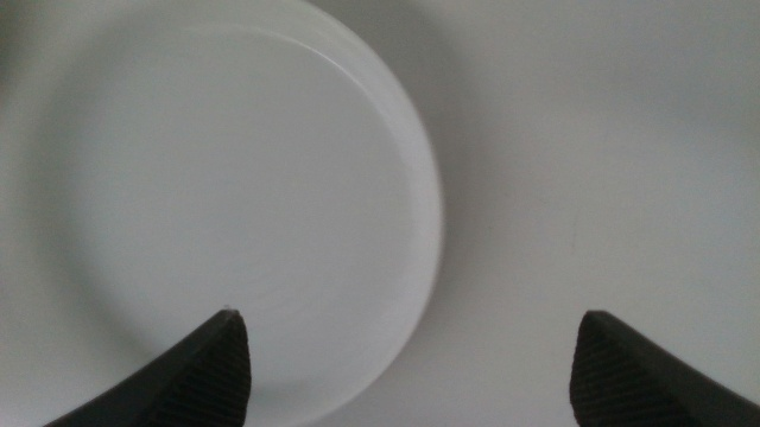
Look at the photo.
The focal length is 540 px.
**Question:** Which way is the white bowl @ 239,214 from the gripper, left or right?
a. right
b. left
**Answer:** b

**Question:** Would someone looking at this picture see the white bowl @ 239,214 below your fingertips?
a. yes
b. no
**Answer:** b

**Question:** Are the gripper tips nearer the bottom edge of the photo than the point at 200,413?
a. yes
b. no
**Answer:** b

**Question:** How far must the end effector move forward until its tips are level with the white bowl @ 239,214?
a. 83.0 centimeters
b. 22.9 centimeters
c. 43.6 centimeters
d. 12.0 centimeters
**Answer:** d

